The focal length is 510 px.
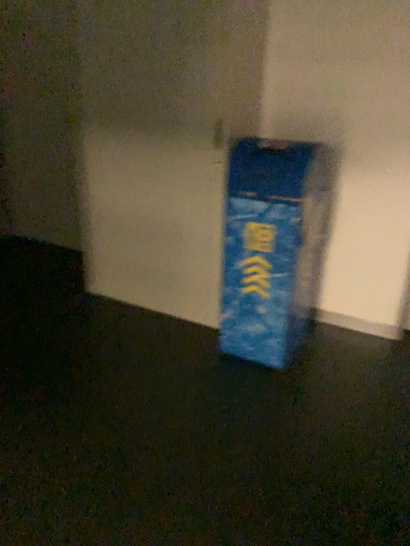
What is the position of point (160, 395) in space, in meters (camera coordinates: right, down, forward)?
(-0.20, 0.56, 2.34)

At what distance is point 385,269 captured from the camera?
2.81 meters

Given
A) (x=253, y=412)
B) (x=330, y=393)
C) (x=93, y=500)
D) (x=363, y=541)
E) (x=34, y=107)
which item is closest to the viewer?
(x=363, y=541)

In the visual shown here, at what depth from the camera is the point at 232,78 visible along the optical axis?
2.51m

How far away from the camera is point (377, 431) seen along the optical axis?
216 centimetres

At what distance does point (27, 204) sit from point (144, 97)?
1926mm

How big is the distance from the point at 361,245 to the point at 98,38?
5.87 ft

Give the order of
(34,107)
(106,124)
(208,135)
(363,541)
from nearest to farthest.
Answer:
1. (363,541)
2. (208,135)
3. (106,124)
4. (34,107)

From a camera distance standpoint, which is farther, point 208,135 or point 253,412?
point 208,135

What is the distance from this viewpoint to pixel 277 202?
230 centimetres

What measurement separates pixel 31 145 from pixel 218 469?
118 inches

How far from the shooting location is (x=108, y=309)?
312 cm

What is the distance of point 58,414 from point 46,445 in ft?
0.64

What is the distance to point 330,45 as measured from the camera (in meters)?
2.56

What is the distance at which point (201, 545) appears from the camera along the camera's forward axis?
1.61 metres

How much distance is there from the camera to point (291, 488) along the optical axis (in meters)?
1.85

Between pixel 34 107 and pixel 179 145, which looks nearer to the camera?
pixel 179 145

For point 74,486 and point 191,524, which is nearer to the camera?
point 191,524

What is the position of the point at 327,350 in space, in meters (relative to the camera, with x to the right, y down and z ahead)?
(0.66, 0.42, 2.77)

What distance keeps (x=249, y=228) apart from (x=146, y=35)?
111 centimetres

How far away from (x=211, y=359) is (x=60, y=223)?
2032 mm

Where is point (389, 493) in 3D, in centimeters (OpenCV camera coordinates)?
(67, 79, 186)

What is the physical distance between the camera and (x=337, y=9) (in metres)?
2.50
